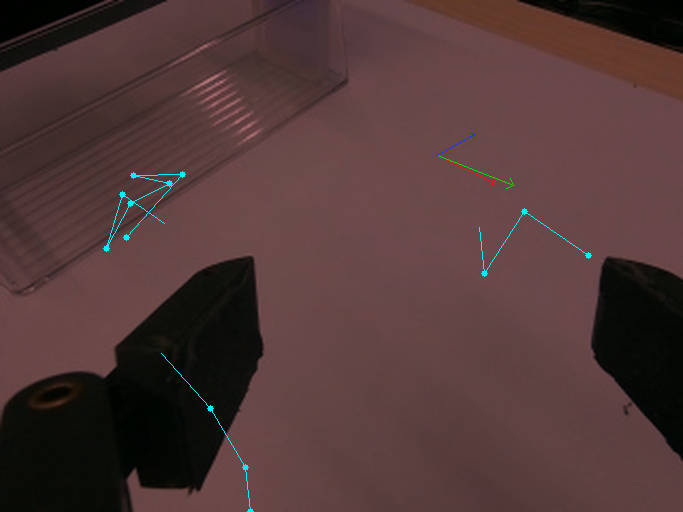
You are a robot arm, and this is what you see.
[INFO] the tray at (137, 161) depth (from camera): 32 cm
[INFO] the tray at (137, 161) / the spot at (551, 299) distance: 27 cm
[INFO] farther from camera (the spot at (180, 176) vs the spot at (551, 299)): the spot at (180, 176)
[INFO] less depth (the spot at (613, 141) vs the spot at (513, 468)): the spot at (513, 468)
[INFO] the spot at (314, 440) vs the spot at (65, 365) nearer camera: the spot at (314, 440)
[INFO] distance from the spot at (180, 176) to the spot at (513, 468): 25 cm
